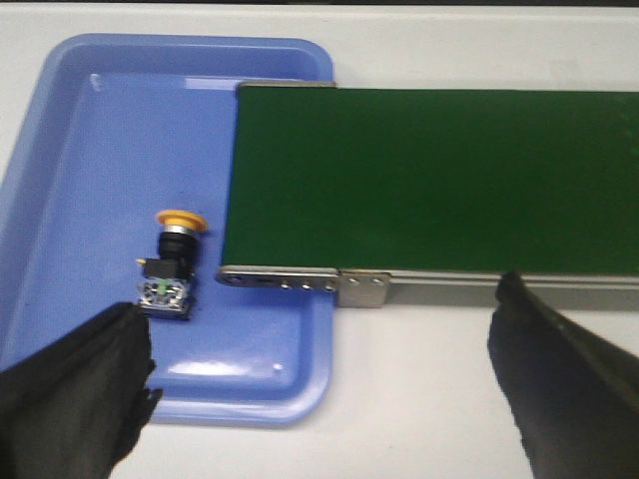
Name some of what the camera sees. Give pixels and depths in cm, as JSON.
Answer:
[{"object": "blue tray", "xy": [90, 130], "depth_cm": 44.2}, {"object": "button", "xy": [172, 264], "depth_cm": 35.0}, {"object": "green conveyor belt", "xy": [430, 179], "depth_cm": 34.3}]

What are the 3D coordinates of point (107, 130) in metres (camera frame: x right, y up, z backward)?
(-0.191, 0.078, -0.442)

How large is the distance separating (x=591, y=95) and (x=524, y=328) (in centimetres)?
34.7

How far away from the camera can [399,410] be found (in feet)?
1.11

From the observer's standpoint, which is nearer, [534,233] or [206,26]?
[534,233]

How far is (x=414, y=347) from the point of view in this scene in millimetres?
357

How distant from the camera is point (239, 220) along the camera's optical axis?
0.33m

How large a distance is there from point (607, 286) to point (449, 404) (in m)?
0.13

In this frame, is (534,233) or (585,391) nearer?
(585,391)

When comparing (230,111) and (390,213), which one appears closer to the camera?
(390,213)

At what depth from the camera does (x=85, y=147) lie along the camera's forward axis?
0.43 metres

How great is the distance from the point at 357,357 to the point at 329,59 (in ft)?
0.85

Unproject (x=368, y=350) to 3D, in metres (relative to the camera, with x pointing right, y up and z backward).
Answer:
(0.035, -0.097, -0.355)

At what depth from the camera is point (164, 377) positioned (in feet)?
1.14

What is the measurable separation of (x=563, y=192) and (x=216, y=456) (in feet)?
0.96

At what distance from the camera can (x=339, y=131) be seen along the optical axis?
363mm

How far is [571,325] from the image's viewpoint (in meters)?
0.08

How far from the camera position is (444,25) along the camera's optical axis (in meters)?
0.50
